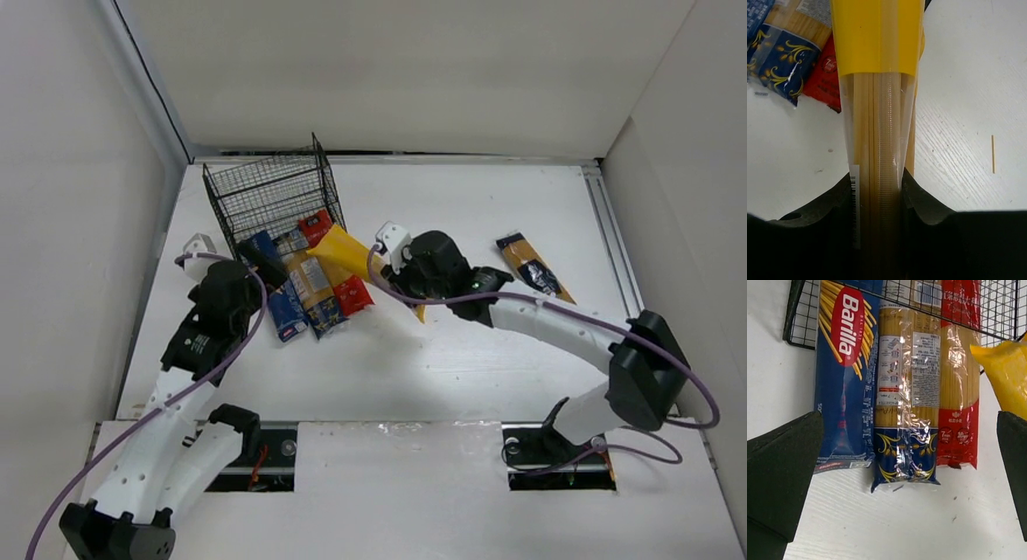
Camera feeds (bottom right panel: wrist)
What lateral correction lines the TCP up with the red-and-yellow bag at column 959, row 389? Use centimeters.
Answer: Right: 5.6 cm.
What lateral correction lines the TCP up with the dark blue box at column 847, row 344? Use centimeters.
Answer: Left: 6.3 cm.
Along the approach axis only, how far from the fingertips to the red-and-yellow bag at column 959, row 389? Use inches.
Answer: 5.8 in.
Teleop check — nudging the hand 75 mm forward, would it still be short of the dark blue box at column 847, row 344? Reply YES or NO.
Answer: YES.
